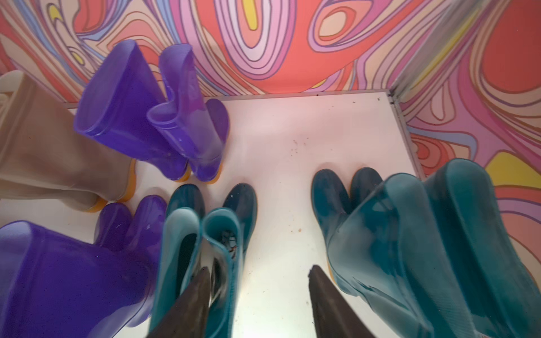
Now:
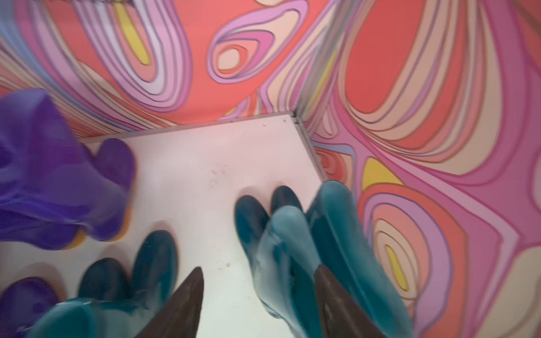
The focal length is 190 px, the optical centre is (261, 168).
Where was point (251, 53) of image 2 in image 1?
[360, 16]
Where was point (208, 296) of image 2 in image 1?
[278, 251]
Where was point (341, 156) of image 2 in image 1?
[452, 147]
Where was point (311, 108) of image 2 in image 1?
[417, 87]
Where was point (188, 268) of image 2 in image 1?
[263, 223]
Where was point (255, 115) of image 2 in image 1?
[344, 90]
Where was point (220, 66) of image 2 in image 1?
[321, 32]
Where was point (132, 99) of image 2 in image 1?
[234, 64]
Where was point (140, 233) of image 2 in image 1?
[227, 183]
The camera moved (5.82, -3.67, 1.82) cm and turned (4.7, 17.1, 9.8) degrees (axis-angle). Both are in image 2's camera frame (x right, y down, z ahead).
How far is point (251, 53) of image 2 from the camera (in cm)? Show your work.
In image 1: (360, 16)
Lens distortion: small, but non-square pixels can throw off triangulation
Estimated depth ~ 49.7 cm
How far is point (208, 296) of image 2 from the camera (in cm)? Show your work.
In image 1: (278, 251)
Lens distortion: small, but non-square pixels can throw off triangulation
Estimated depth ~ 40.0 cm
